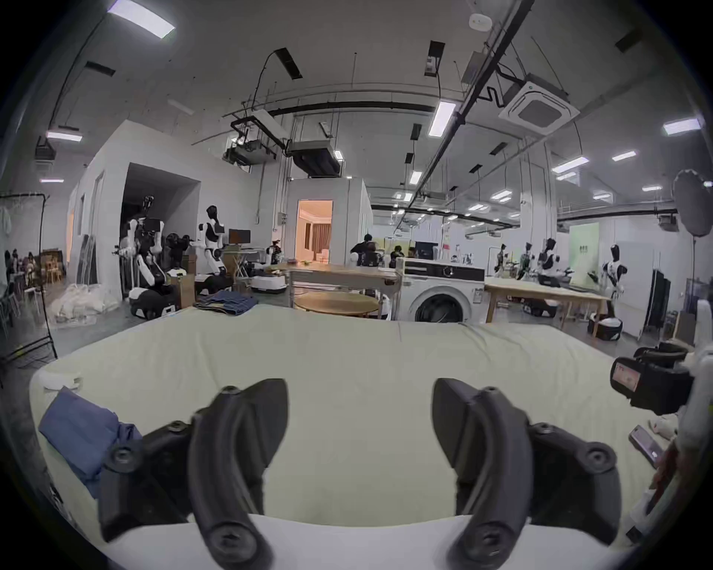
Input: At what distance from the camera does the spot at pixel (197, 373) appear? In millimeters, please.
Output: about 383 mm
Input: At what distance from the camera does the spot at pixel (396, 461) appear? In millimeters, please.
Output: about 251 mm
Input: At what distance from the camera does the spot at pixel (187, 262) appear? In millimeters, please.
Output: about 3581 mm
